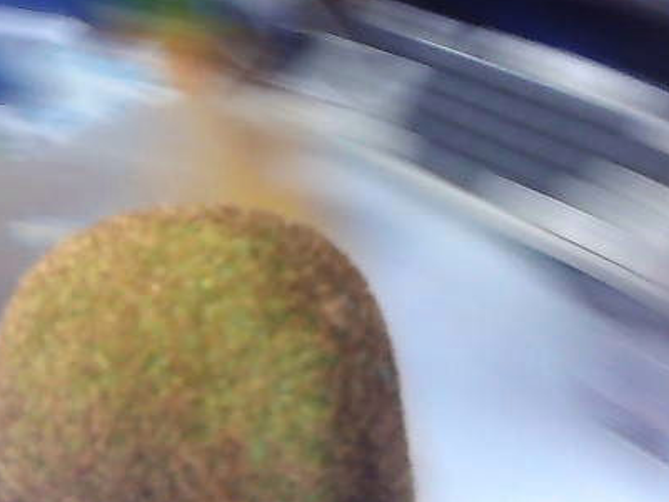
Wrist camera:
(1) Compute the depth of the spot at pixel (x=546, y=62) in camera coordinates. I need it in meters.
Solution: Around 0.582m.
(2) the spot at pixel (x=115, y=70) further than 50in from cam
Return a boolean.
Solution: false
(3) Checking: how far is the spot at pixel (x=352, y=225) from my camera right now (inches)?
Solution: That's 23.2in.
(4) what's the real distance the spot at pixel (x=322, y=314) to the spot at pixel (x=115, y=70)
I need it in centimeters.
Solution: That's roughly 67.5cm.
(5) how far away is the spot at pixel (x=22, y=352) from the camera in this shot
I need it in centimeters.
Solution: 8.9cm or so.
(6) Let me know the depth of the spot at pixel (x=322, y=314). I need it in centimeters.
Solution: 9.3cm from the camera.
